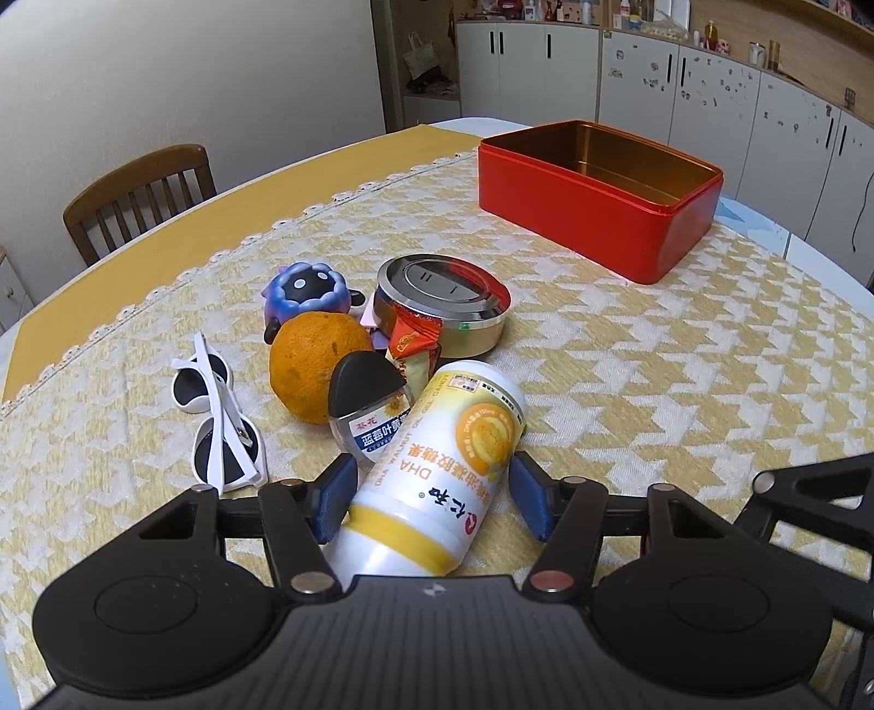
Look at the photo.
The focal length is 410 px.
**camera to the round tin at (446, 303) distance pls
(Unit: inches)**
7.9

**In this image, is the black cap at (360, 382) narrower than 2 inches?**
Yep

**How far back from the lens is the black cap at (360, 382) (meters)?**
0.160

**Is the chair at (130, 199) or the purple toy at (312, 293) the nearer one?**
purple toy

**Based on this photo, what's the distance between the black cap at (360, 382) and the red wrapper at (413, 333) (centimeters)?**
3.8

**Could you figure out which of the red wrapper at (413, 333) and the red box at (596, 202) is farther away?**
red box

